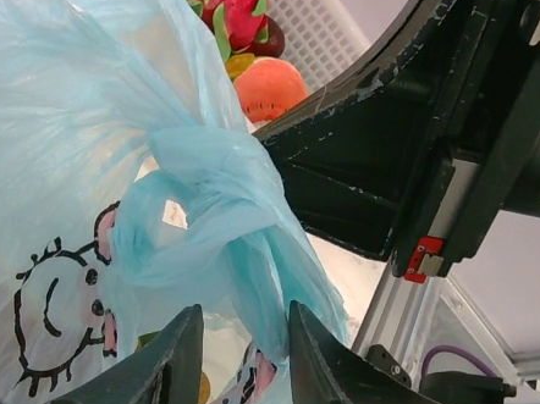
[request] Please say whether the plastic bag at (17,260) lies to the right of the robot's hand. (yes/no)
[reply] no
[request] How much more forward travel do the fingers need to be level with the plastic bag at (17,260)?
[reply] 0.033 m
